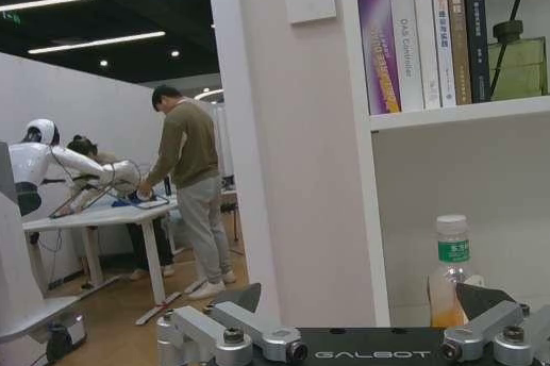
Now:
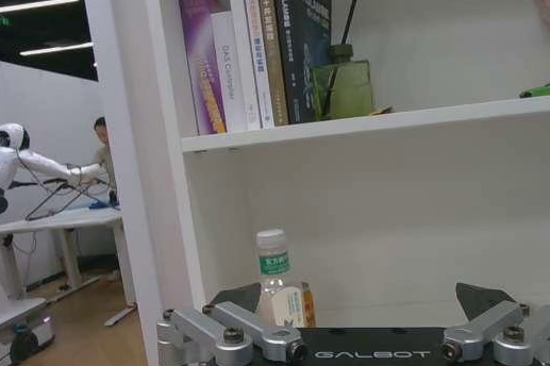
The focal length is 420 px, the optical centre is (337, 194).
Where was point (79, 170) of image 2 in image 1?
[111, 167]
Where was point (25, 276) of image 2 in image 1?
[51, 274]
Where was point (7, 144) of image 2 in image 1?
[39, 139]
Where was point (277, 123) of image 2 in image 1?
[459, 102]
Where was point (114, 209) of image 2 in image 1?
[140, 206]
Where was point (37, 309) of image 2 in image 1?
[71, 307]
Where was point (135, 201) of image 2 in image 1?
[255, 189]
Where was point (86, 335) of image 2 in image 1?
[118, 334]
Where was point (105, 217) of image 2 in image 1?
[135, 215]
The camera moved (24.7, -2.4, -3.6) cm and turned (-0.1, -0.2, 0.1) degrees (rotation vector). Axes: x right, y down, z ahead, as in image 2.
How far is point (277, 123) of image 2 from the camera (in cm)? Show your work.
In image 1: (459, 102)
Lens distortion: small
Corrected for the turn = (459, 102) rotated by (0.1, 0.2, -0.1) degrees = (460, 101)
Parallax in x = 460 - 277 = 183 px
Pixels from centre = 460 - 337 = 123 px
Depth = (focal length * move right - pixels from centre * move ahead) / parallax = (420 * 24.7 - 123 * (-3.6)) / 183 = (10374 - (-442.8)) / 183 = 10816.8 / 183 = 59.1 cm
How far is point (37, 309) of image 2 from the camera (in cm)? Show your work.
In image 1: (71, 307)
Lens distortion: small
Corrected for the turn = (71, 307) rotated by (0.1, 0.2, -0.1) degrees = (73, 306)
Parallax in x = 73 - 37 = 36 px
Pixels from centre = 73 - 337 = -264 px
Depth = (focal length * move right - pixels from centre * move ahead) / parallax = (420 * 24.7 - (-264) * (-3.6)) / 36 = (10374 - 950.4) / 36 = 9423.6 / 36 = 261.8 cm
